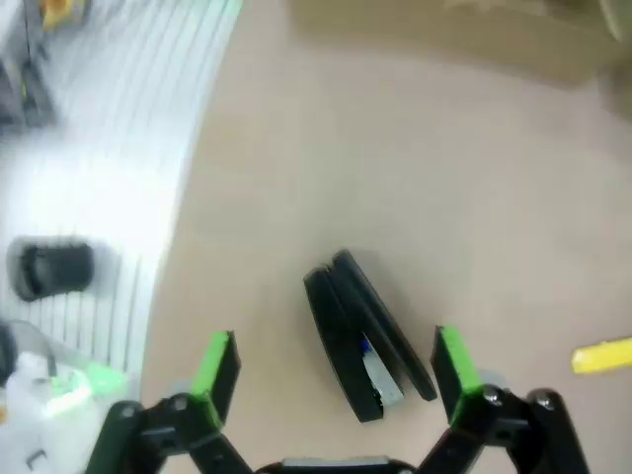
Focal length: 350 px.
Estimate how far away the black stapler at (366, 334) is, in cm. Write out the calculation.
Real size ≈ 4.8 cm
Edges: (328, 354), (394, 321)
Size in pixels = √((394 - 328)² + (354 - 321)²) = 74 px
Distance from the camera = focal length · real size / size in pixels = 350 · 4.8 / 74 = 22.7 cm
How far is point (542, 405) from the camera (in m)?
0.082
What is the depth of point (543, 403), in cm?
8.2
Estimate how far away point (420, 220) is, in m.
0.242
